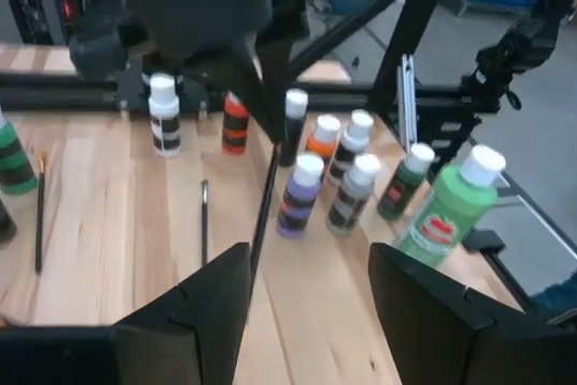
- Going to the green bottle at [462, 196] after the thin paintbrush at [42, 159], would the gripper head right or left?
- right
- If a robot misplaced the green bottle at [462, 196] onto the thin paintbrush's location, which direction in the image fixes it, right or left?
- right
